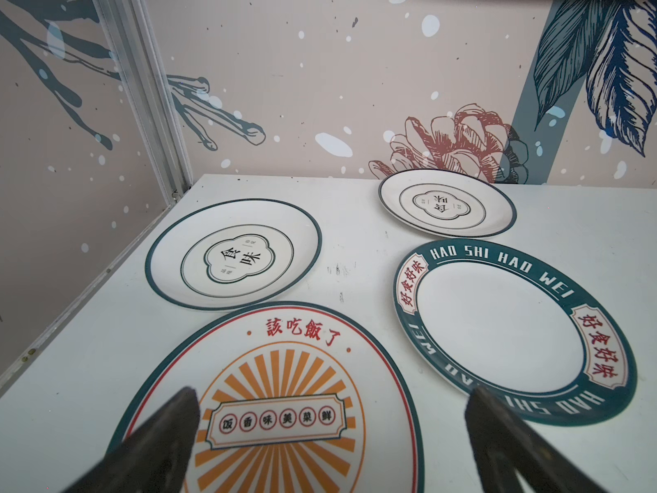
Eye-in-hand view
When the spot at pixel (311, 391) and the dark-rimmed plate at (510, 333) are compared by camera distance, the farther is the dark-rimmed plate at (510, 333).
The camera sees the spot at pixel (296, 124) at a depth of 17 in.
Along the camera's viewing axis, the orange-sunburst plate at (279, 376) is 8 in out.
